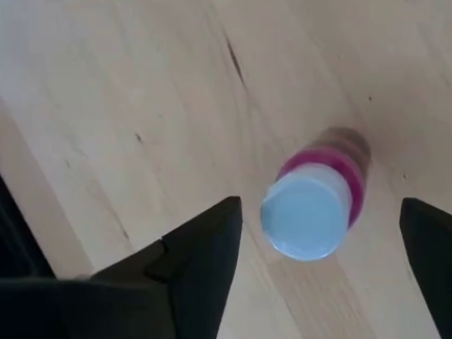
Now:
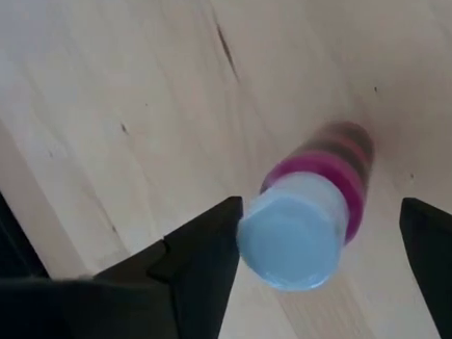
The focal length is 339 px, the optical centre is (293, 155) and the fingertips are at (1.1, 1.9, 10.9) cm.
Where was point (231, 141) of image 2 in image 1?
[238, 146]
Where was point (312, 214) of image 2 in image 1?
[324, 193]
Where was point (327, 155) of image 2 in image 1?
[333, 150]
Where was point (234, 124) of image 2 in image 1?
[242, 130]
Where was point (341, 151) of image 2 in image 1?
[344, 149]
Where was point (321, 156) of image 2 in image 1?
[328, 151]
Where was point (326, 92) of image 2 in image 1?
[326, 100]
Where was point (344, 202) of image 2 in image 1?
[349, 191]
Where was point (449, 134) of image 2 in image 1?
[437, 139]
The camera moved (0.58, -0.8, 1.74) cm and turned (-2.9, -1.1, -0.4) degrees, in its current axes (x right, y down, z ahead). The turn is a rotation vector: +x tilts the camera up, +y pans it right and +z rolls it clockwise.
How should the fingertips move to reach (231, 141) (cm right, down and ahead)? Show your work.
Match in image 1: (238, 146)
Lens distortion: small
Corrected for the turn = (238, 146) rotated by (2.9, 1.1, 0.4) degrees = (245, 128)
Parallax in x = 245 − 231 = 14 px
Pixels from centre = 245 − 293 = -48 px
Depth = (focal length × move right − pixels from centre × move ahead) / parallax = (339 × 0.58 − (-48) × 1.74) / 14 = (196.62 − (-83.52)) / 14 = 280.14 / 14 = 20.0 cm
Right of the camera = (x − centre x) × depth / focal length = (231 − 293) × 20.0 / 339 = -3.7 cm
Down from the camera = (y − centre y) × depth / focal length = (141 − 155) × 20.0 / 339 = -0.8 cm
From the fingertips = (right, down, depth) − fingertips = (-3.7, -0.8, 20.0) − (1.1, 1.9, 10.9) = (-4.8, -2.7, 9.1) cm
Between the fingers? no
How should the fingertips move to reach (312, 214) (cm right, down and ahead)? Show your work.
Match in image 1: (324, 193)
Lens distortion: small
Corrected for the turn = (324, 193) rotated by (2.9, 1.1, 0.4) degrees = (330, 176)
Parallax in y = 176 − 214 = -38 px
Pixels from centre = 176 − 155 = 21 px
Depth = (focal length × move down − pixels from centre × move ahead) / parallax = (339 × (-0.8) − 21 × 1.74) / (-38) = (-271.2 − 36.54) / (-38) = -307.74 / (-38) = 8.1 cm
Right of the camera = (x − centre x) × depth / focal length = (312 − 293) × 8.1 / 339 = 0.5 cm
Down from the camera = (y − centre y) × depth / focal length = (214 − 155) × 8.1 / 339 = 1.4 cm
From the fingertips = (right, down, depth) − fingertips = (0.5, 1.4, 8.1) − (1.1, 1.9, 10.9) = (-0.6, -0.5, -2.8) cm
Between the fingers? maybe
